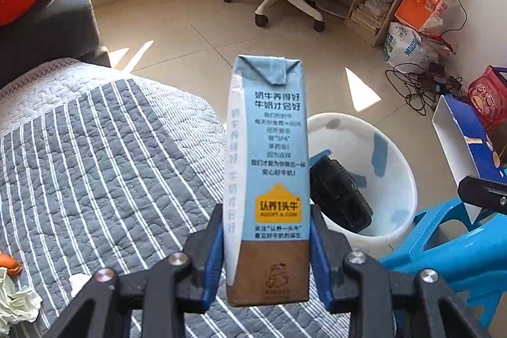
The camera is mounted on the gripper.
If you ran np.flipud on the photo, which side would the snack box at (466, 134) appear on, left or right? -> right
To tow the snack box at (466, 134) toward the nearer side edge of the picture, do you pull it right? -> yes
